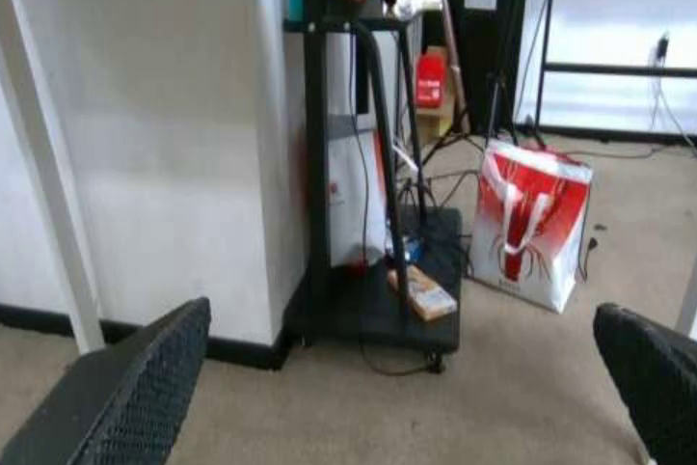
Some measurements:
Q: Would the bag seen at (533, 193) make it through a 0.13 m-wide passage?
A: No.
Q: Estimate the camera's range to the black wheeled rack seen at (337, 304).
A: 1.133 m.
